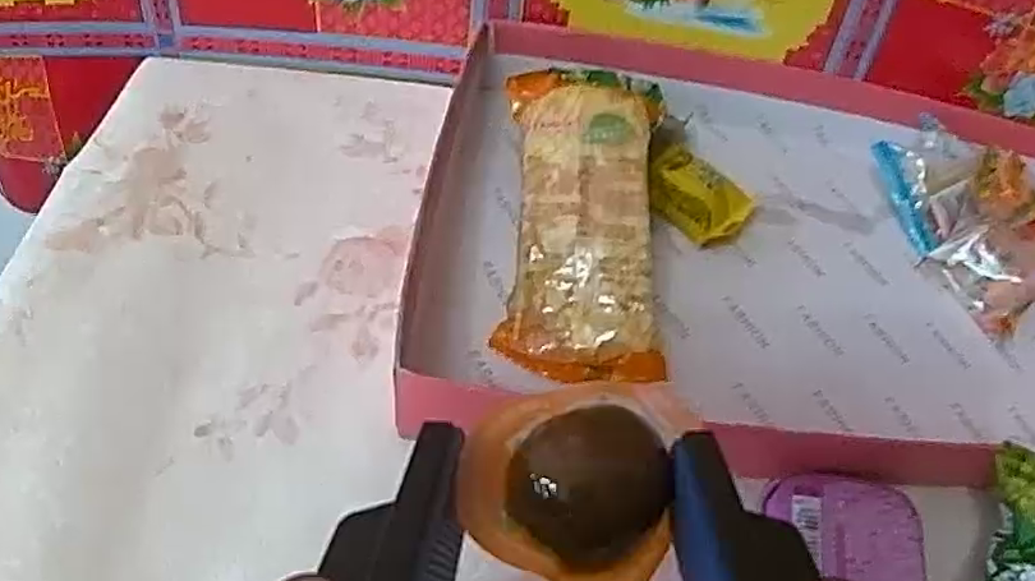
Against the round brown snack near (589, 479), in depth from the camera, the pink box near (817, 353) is farther.
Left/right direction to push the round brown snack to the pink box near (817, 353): right.
